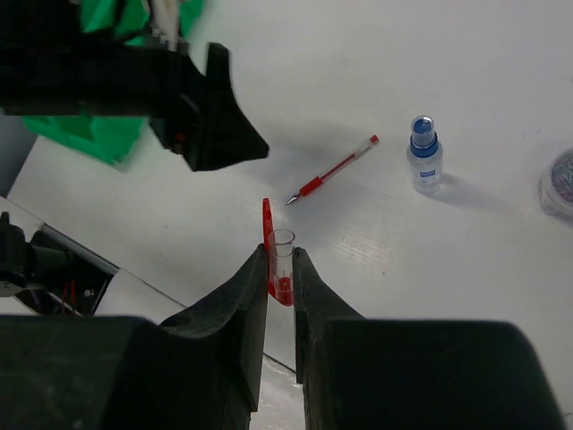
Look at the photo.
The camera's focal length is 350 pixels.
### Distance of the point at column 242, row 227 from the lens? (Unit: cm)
Around 45.8cm.

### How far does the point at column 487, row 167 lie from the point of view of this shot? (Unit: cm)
37.0cm.

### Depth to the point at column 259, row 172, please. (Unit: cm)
About 47.1cm.

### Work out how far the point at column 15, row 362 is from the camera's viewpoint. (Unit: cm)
The point at column 15, row 362 sits about 3.1cm away.

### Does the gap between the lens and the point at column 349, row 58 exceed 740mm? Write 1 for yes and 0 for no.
0

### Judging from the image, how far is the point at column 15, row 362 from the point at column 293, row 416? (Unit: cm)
My estimate is 39.9cm.

